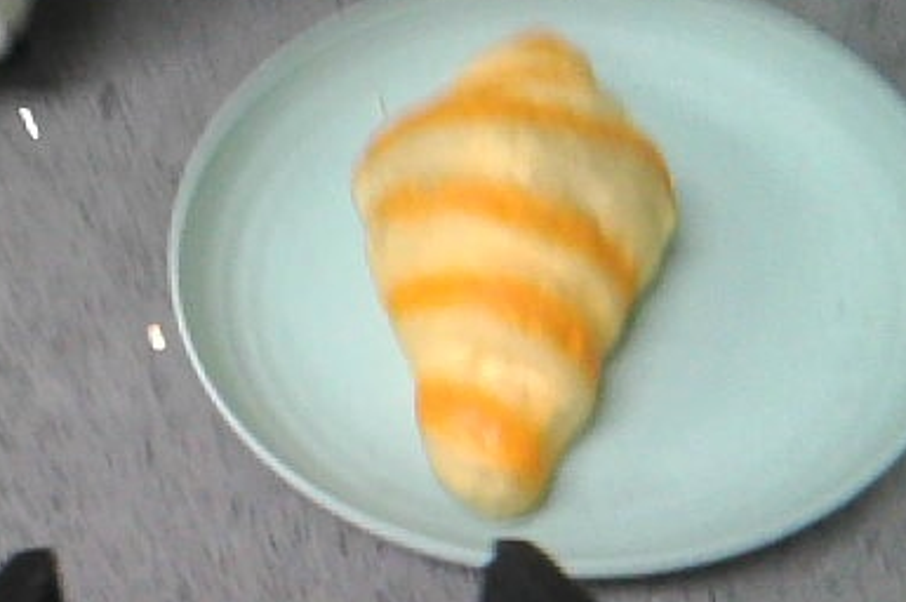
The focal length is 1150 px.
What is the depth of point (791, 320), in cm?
30.5
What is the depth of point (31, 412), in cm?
32.3
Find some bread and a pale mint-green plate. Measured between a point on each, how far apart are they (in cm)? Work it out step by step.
Bread: pixel (518, 205), depth ≈ 28.5 cm
Pale mint-green plate: pixel (789, 353), depth ≈ 30.0 cm
Gap across the image ≈ 8.2 cm
Depth gap = 30.0 − 28.5 = 1.5 cm
Total distance = √(gap across the image² + depth gap²) = √(8.2² + 1.5²) = 8.3 cm
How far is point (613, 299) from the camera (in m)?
0.287
